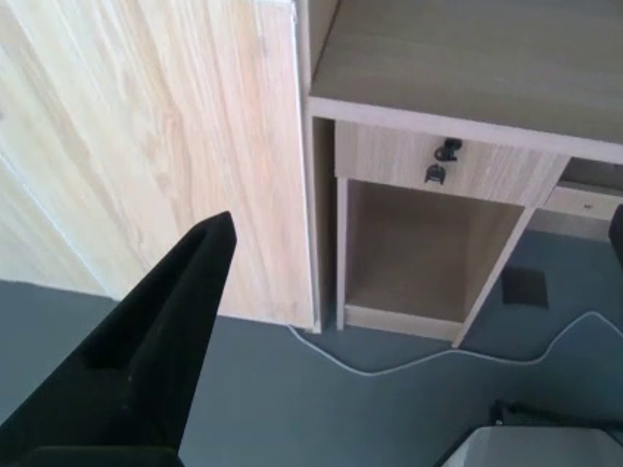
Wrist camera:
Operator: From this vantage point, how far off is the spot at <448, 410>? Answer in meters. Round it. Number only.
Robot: 1.04
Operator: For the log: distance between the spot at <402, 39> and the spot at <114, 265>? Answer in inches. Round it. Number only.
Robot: 27
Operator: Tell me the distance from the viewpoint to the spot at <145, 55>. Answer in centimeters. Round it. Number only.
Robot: 57
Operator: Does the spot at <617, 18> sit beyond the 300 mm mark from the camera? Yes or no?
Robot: yes
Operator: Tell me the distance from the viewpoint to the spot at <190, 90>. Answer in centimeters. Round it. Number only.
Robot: 60
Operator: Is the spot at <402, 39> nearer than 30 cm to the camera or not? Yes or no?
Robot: no
